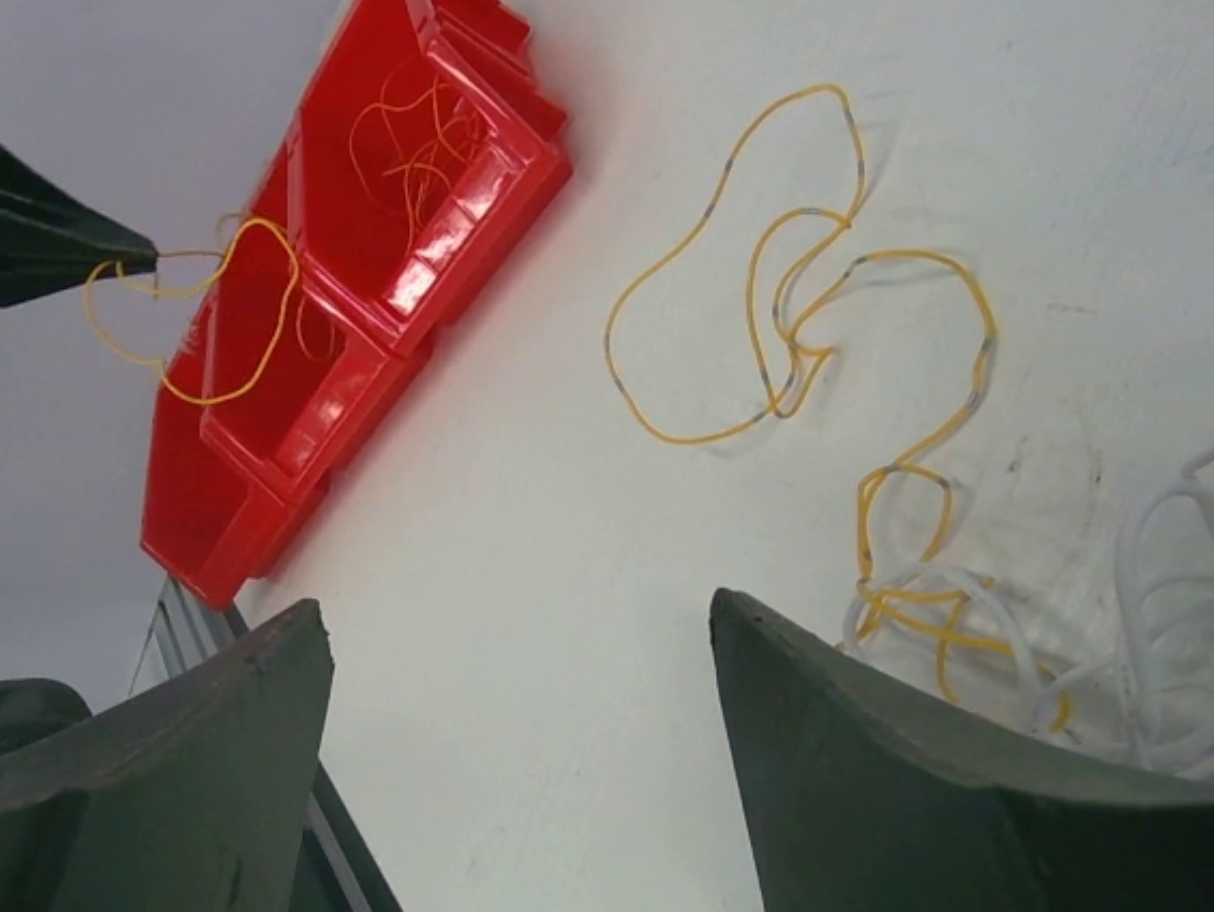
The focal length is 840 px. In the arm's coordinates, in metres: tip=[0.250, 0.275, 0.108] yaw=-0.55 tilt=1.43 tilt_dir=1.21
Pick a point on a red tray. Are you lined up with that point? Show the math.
Red tray: pixel (273, 462)
Where the gripper would land if lowered straight down: (846, 693)
Gap right in the image ~ -0.283 m
Gap up in the image ~ 0.173 m
Image right, in the arm's axes = (cos(yaw), sin(yaw)) = (cos(-0.55), sin(-0.55)) = (0.853, -0.523)
Image up, in the arm's axes = (-sin(yaw), cos(yaw)) = (0.523, 0.853)
Move = gap right * image right + gap up * image up = -0.283 * (0.853, -0.523) + 0.173 * (0.523, 0.853) = (-0.151, 0.296) m
Goal = tip + move = (0.250, 0.275) + (-0.151, 0.296) = (0.099, 0.571) m
Distance to move = sqrt((-0.151)**2 + 0.296**2) = 0.332 m
Lined up (within 0.02 m)? 0.332 >= 0.02, so no
